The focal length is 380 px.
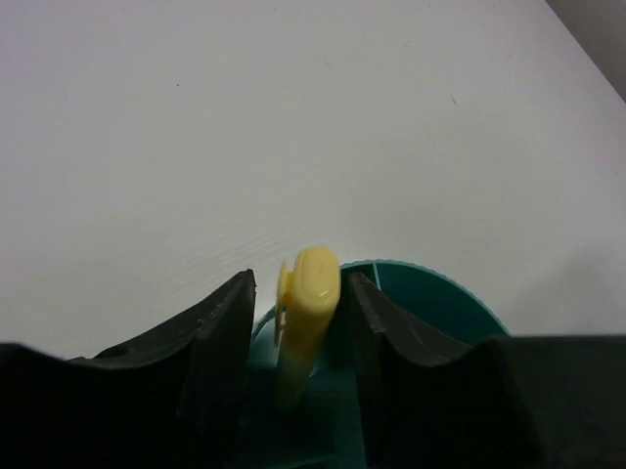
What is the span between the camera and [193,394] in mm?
80

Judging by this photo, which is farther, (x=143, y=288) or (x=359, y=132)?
(x=359, y=132)

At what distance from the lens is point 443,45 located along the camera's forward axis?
0.402 m

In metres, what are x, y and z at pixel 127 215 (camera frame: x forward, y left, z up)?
(0.237, 0.118, 0.012)

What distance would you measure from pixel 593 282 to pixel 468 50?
267 millimetres

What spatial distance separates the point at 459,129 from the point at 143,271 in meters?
0.299

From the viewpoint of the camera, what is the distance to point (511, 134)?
38.2 centimetres

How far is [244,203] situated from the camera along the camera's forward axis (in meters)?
0.265

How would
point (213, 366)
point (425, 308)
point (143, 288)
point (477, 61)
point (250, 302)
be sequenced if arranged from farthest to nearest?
1. point (477, 61)
2. point (143, 288)
3. point (425, 308)
4. point (250, 302)
5. point (213, 366)

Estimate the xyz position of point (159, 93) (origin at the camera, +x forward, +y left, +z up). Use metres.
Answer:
(0.276, 0.114, 0.103)

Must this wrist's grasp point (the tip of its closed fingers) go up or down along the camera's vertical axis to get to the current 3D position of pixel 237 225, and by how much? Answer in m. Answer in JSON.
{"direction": "up", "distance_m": 0.025}

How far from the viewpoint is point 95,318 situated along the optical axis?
211 mm

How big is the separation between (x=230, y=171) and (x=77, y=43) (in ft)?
0.469

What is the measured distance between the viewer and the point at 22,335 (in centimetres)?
19.8

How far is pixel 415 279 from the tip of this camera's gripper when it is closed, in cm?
6.5

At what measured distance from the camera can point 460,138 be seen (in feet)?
1.171

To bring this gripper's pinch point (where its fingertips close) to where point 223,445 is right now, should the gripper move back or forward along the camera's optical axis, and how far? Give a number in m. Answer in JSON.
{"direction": "back", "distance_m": 0.044}

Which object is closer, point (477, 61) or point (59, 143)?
point (59, 143)

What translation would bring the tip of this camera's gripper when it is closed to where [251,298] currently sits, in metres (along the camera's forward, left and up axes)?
(0.004, 0.019, -0.007)

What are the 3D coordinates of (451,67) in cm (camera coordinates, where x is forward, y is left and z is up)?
(39.2, -13.9, 17.2)

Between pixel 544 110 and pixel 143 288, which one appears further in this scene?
pixel 544 110

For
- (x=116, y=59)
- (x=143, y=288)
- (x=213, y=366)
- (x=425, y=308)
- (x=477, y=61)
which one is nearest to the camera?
(x=213, y=366)

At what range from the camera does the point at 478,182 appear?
1.125 feet

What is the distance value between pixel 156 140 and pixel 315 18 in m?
0.199

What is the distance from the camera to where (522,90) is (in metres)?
0.417

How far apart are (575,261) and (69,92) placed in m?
0.428

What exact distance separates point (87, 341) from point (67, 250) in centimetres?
5.4
